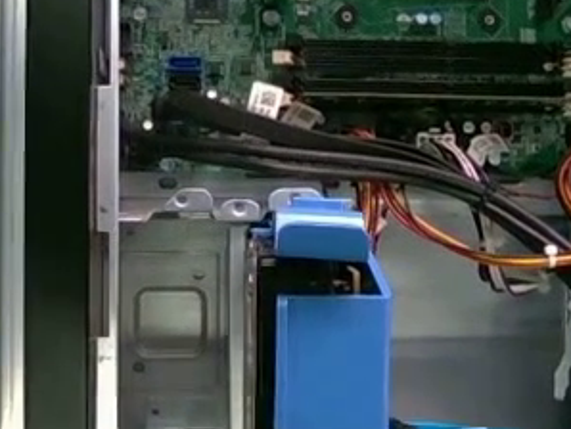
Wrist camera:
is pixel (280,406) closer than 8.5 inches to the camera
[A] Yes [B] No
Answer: A
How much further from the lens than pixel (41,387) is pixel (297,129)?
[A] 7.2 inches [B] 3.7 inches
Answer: B
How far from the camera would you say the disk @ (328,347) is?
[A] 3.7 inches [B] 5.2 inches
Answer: B
